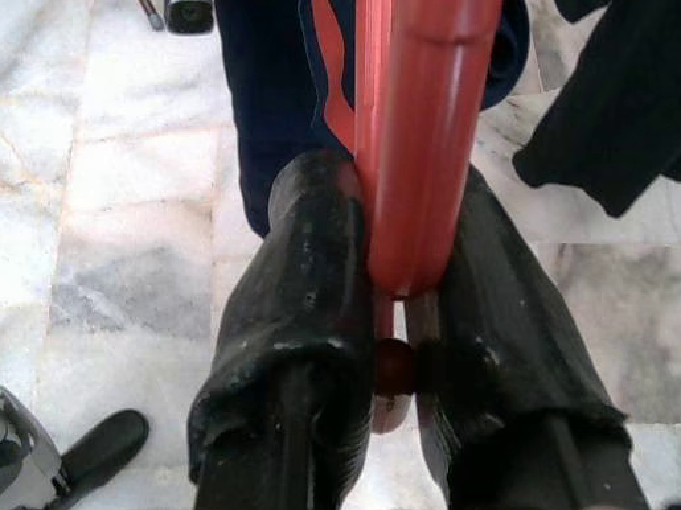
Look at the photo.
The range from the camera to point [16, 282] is 86.0cm.
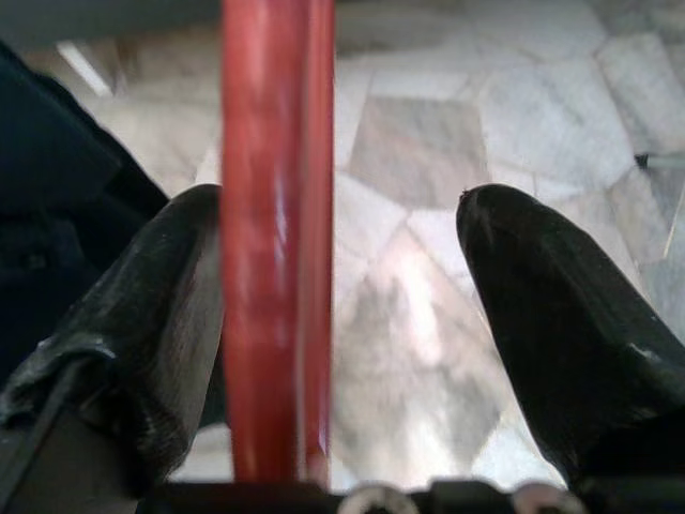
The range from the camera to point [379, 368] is 69.5cm.
